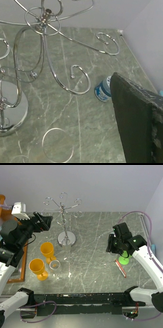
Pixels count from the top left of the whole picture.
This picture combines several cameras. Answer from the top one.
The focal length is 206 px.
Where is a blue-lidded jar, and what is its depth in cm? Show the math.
Location: (103, 90)
Edges: (102, 80), (103, 102)
Span in pixels = sqrt((103 - 102)^2 + (102 - 80)^2) = 22 px
Real span: about 7.4 cm
Depth = focal length * real span / span in pixels = 206 * 7.4 / 22 = 69.3 cm
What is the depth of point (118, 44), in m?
0.910
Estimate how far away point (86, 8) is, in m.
0.798
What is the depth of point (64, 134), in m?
0.559
